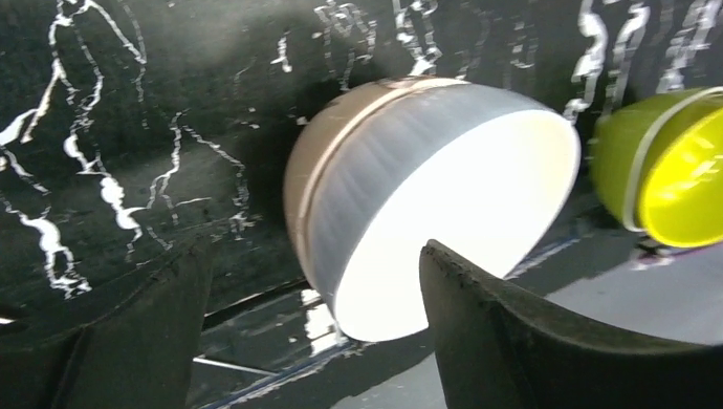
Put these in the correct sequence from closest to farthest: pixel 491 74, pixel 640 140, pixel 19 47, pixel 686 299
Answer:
pixel 19 47
pixel 491 74
pixel 640 140
pixel 686 299

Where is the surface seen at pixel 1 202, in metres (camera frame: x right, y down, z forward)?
(-0.151, 0.000, 0.176)

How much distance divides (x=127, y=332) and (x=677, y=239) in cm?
38.2

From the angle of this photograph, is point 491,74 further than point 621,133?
No

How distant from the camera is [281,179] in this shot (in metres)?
0.240

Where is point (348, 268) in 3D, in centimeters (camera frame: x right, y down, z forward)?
(-0.5, 2.2, 15.8)

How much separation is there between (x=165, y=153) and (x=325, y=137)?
79 millimetres

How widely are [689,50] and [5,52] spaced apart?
456mm

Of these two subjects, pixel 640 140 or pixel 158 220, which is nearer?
pixel 158 220

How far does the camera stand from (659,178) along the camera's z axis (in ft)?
1.198

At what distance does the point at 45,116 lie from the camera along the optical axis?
0.172 metres

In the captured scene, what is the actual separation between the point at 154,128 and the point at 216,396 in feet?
0.592

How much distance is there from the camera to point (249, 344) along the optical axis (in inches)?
11.06

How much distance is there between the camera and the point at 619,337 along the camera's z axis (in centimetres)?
7.7

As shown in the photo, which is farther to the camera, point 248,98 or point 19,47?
point 248,98

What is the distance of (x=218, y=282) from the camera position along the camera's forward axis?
24.8 centimetres

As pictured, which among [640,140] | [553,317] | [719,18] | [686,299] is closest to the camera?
[553,317]

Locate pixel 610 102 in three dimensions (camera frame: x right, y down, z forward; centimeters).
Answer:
(18.6, -7.7, 35.4)

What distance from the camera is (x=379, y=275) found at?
17.6 centimetres

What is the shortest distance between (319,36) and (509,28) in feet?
0.411

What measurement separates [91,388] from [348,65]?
0.634 ft

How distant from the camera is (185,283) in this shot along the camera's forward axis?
120mm

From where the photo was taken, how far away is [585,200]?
0.397 metres
